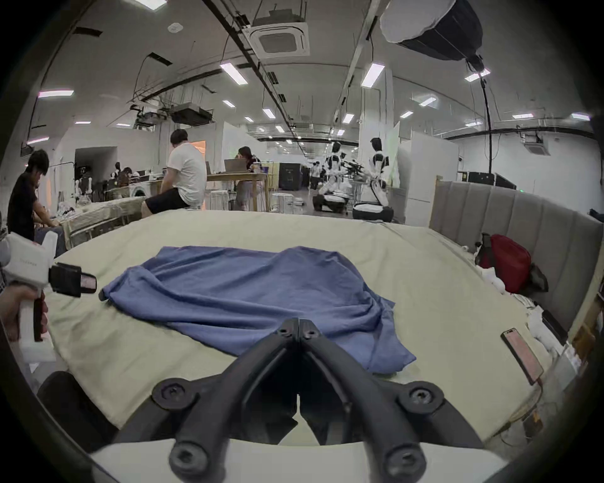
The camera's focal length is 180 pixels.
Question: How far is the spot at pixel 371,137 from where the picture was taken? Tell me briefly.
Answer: I'd estimate 493.5 cm.

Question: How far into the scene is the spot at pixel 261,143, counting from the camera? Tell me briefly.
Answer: Looks like 767.9 cm.

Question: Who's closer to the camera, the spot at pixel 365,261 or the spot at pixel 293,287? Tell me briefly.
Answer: Going with the spot at pixel 293,287.

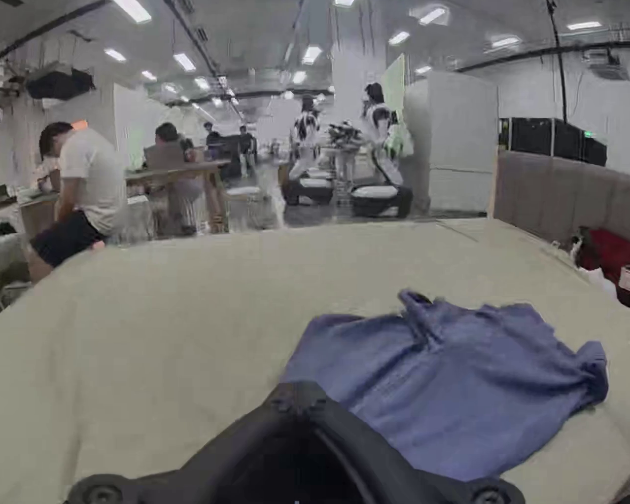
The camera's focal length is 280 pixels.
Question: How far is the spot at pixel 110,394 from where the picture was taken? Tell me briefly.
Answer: I'd estimate 31.2 cm.

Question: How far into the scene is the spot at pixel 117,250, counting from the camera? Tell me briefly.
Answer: Looks like 94.7 cm.

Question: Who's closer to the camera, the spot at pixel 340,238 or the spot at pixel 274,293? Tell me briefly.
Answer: Going with the spot at pixel 274,293.

